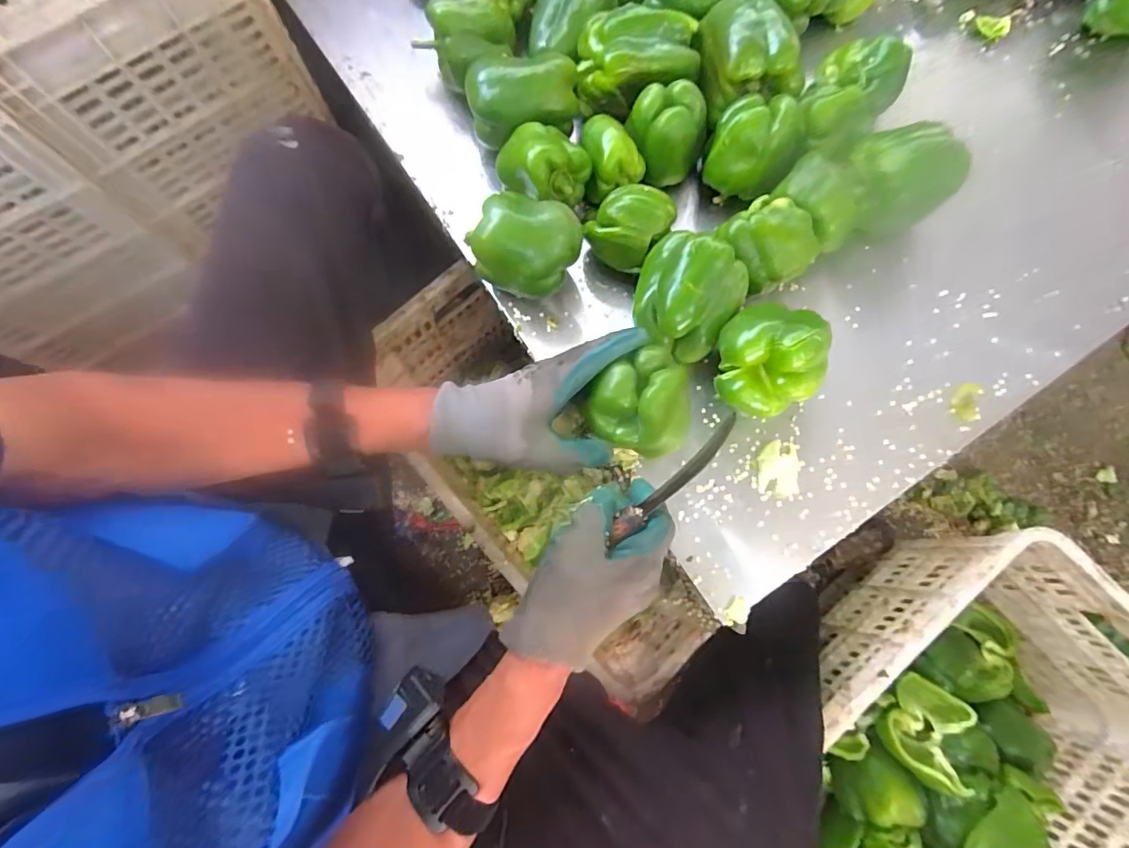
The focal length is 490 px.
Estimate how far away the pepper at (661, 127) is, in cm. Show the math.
Edge pixels: (665, 83), (665, 188)
Actual span ~ 11.0 cm
Span in the image = 188 - 83 = 105 px
Depth = focal length * actual span / span in the image = 490 * 11.0 / 105 = 51.3 cm
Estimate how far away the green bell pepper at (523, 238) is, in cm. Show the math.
Edge pixels: (464, 241), (583, 241)
Actual span ~ 11.7 cm
Span in the image = 583 - 464 = 119 px
Depth = focal length * actual span / span in the image = 490 * 11.7 / 119 = 48.2 cm
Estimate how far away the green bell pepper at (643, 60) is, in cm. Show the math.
Edge pixels: (578, 60), (700, 60)
Actual span ~ 12.8 cm
Span in the image = 700 - 578 = 122 px
Depth = focal length * actual span / span in the image = 490 * 12.8 / 122 = 51.4 cm
